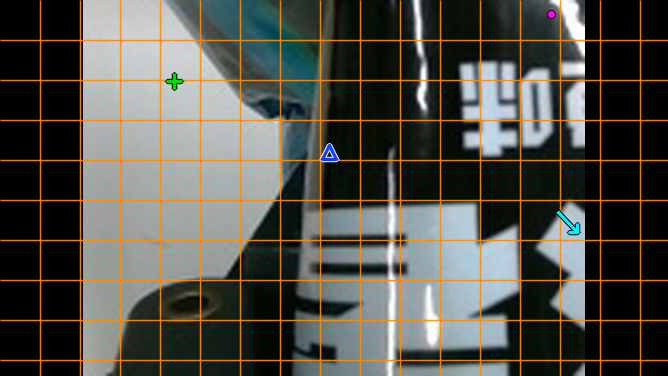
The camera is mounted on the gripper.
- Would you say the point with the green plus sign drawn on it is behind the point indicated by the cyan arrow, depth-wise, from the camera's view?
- yes
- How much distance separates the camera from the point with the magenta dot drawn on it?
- 5.7 centimetres
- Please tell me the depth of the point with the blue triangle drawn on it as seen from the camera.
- 6.4 centimetres
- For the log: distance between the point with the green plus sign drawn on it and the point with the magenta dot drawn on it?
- 19.8 centimetres
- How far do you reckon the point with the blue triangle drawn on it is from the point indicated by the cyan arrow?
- 2.3 centimetres
